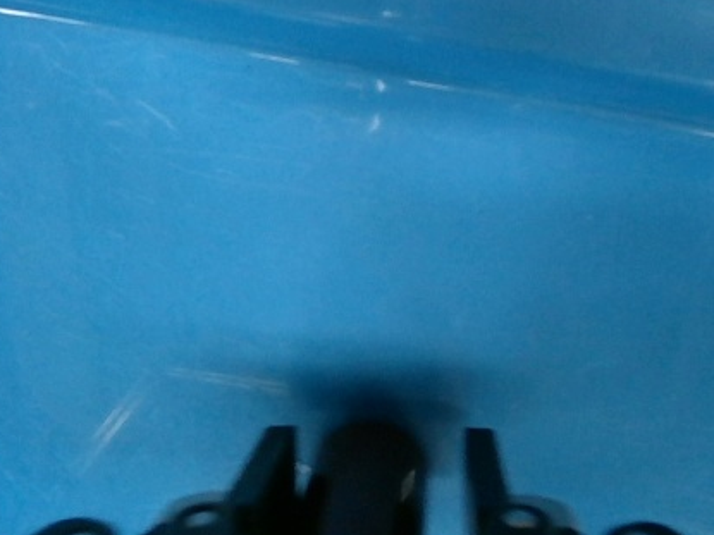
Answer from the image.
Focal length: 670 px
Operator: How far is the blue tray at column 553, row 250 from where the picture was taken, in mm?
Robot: 144 mm.
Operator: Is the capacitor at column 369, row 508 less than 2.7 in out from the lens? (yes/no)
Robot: No.
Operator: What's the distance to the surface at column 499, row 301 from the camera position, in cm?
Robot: 15.0 cm.
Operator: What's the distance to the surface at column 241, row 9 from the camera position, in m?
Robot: 0.118 m.
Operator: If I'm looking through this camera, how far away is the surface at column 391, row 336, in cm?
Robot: 15.8 cm.
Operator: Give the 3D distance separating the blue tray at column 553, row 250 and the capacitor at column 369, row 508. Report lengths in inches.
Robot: 2.6 in.
